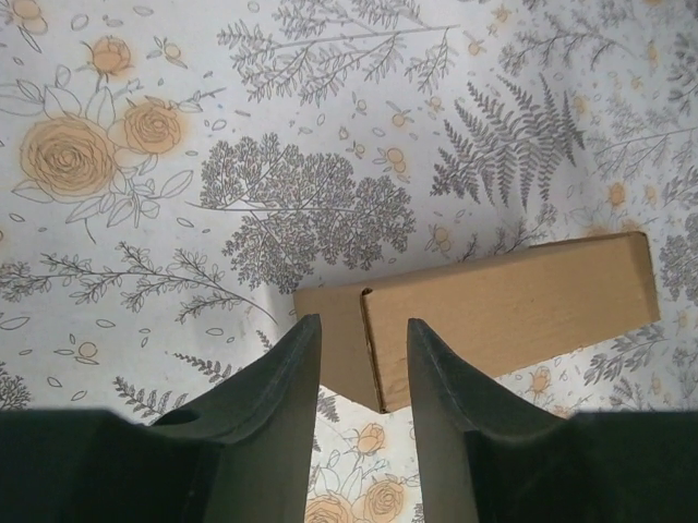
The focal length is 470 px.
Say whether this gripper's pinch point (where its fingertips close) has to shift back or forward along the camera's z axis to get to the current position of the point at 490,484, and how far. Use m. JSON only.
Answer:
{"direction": "back", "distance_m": 0.098}

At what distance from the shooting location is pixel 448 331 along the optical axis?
7.85 inches

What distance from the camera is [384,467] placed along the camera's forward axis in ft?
0.928

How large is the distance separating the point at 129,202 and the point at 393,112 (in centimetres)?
16.6

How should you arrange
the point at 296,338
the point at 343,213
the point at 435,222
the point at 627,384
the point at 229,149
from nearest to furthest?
the point at 296,338 → the point at 229,149 → the point at 343,213 → the point at 435,222 → the point at 627,384

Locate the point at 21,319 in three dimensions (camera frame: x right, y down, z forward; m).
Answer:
(-0.149, 0.027, 0.219)

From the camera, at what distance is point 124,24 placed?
0.245 m

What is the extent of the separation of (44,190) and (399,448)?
238 mm

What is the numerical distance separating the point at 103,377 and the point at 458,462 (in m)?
0.214

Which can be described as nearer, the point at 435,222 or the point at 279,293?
the point at 279,293

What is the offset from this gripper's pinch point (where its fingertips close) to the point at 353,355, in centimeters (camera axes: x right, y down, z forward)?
(-0.3, 2.0, 5.1)

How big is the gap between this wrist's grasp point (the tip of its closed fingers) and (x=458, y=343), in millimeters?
69

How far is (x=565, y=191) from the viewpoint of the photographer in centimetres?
35.8

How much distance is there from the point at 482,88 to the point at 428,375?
0.947 feet

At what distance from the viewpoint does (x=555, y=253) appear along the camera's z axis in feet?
0.743

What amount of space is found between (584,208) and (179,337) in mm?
311

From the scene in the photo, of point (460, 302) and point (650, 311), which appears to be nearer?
point (460, 302)

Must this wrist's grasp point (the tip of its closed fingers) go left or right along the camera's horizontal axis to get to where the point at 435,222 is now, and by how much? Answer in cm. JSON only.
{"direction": "right", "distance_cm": 5.2}

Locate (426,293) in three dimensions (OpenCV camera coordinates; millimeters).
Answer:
(33, 14, 195)

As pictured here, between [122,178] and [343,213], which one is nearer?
[122,178]

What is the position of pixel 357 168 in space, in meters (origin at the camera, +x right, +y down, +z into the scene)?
(0.005, -0.057, 0.290)

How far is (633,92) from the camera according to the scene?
39.9 centimetres

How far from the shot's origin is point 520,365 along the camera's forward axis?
217mm

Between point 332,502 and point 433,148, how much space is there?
229mm

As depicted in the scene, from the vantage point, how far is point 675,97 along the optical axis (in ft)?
1.387

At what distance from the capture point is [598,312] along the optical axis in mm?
236

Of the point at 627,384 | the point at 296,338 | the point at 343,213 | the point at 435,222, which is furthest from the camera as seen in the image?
the point at 627,384
